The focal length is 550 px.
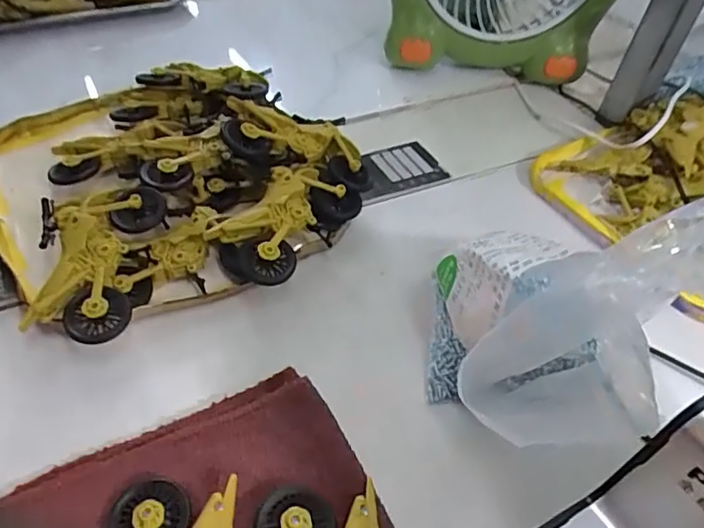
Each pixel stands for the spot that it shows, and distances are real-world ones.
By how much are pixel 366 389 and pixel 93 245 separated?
191 millimetres

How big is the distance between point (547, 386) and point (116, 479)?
22.4 centimetres

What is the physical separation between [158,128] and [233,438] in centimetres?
25.9

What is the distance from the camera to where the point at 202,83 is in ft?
1.48

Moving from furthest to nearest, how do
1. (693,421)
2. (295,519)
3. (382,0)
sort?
1. (382,0)
2. (295,519)
3. (693,421)

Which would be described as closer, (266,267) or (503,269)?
(503,269)

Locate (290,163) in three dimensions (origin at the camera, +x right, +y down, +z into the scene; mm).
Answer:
(-46, -74, 404)

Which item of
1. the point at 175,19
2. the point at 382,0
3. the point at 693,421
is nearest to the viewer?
the point at 693,421

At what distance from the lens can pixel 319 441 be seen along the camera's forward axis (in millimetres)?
298

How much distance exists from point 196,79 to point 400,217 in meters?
0.21

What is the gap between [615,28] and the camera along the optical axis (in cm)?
66.0

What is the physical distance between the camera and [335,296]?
38.0cm

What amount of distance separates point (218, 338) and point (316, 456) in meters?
0.10

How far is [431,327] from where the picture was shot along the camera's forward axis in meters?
0.35

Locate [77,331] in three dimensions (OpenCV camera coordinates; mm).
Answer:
(-156, 39, 304)

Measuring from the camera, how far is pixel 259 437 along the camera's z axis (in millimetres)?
295

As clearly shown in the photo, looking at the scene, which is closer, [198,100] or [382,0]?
[198,100]

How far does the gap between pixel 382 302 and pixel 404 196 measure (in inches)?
4.88

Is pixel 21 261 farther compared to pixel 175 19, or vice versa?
pixel 175 19

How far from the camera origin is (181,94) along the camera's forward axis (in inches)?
18.11

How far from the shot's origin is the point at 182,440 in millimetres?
289

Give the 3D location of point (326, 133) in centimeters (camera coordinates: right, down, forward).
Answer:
(-2.0, -10.1, 42.5)

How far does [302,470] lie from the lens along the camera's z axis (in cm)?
28.6
